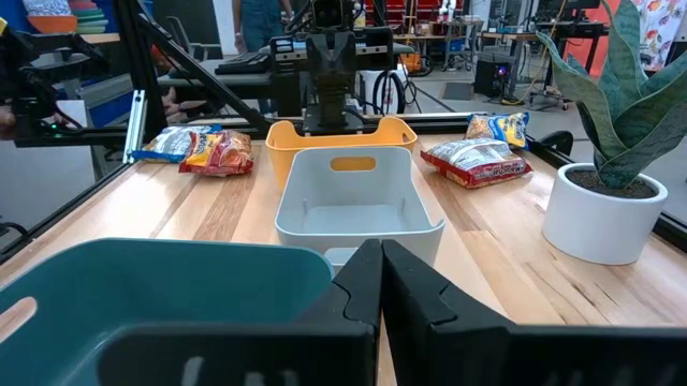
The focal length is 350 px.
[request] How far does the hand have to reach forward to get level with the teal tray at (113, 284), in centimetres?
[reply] 14.1 centimetres from the fingertips.
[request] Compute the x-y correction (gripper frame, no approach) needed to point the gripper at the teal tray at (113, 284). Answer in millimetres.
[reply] It's 201 millimetres to the left and 112 millimetres down.
